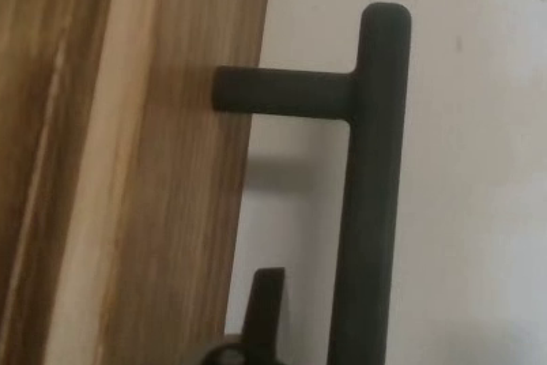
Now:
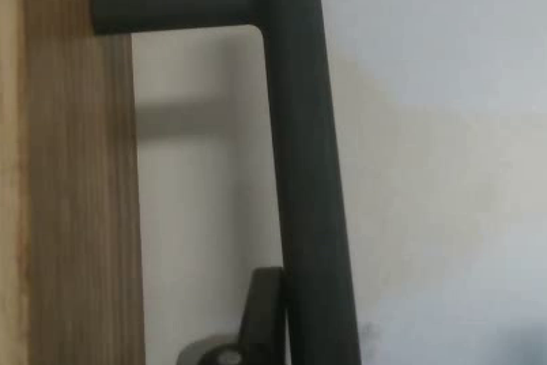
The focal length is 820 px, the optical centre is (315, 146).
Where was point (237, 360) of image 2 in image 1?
on the gripper
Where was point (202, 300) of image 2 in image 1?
out of view
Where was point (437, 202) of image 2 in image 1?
out of view
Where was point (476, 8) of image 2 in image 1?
out of view
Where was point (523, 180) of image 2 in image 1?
out of view
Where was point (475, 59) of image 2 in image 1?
out of view
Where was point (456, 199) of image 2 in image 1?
out of view
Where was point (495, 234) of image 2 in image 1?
out of view
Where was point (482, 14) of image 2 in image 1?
out of view
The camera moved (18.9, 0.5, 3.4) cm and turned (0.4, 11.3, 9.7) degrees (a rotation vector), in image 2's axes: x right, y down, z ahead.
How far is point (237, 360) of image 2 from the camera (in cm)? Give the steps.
Same point in image 1: it moves with the camera, so can't triangulate
Depth ≈ 12.5 cm
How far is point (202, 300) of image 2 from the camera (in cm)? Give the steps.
Same point in image 1: out of view, so can't triangulate
Depth ≈ 25.1 cm
